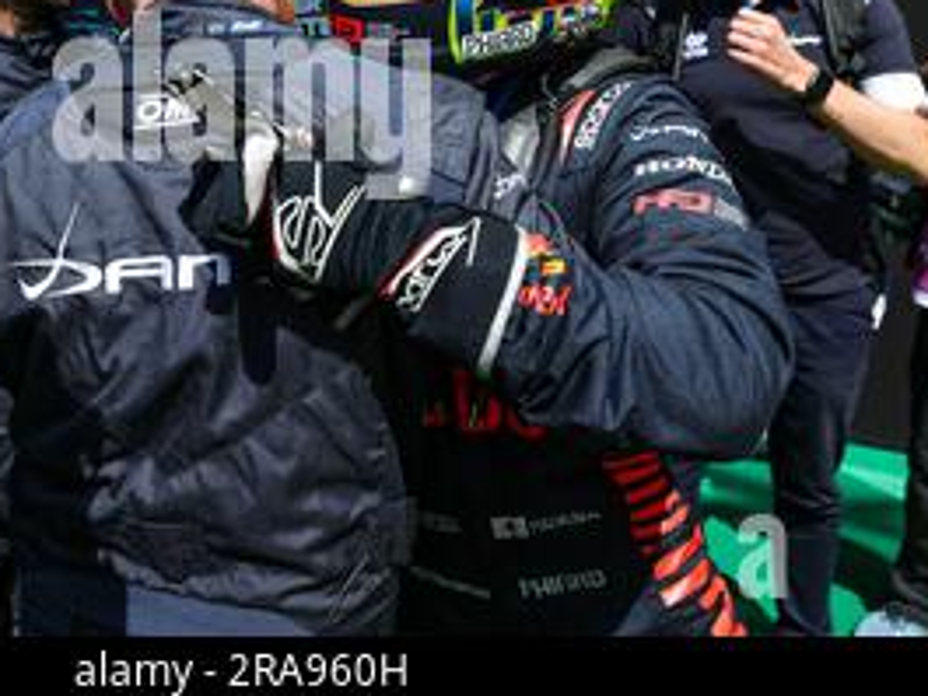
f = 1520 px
In this image, is the black glove seen at (306, 215) narrower than 0.2 m? Return a boolean.
Answer: true
depth check: the black trousers seen at (817, 449) vs the team crew member seen at (562, 232), which is farther
Answer: Looks like the black trousers.
